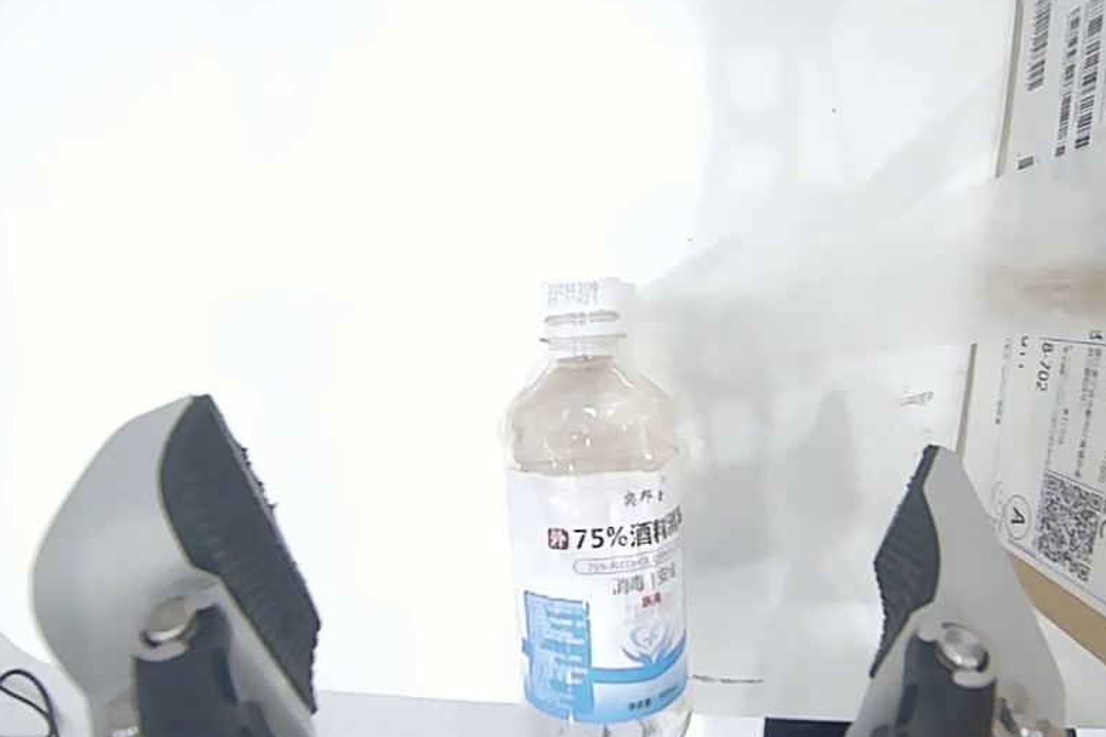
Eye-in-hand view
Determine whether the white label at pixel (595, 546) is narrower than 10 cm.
yes
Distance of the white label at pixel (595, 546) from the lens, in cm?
21.5 cm
